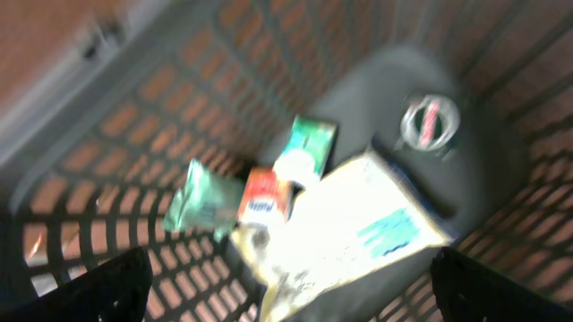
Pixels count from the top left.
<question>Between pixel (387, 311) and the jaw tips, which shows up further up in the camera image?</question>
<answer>The jaw tips.</answer>
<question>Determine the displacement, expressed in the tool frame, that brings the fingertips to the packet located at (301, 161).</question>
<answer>Right: 15 millimetres / down: 81 millimetres / forward: 241 millimetres.</answer>
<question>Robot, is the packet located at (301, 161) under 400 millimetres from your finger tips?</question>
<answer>Yes.</answer>
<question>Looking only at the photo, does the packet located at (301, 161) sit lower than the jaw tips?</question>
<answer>No.</answer>
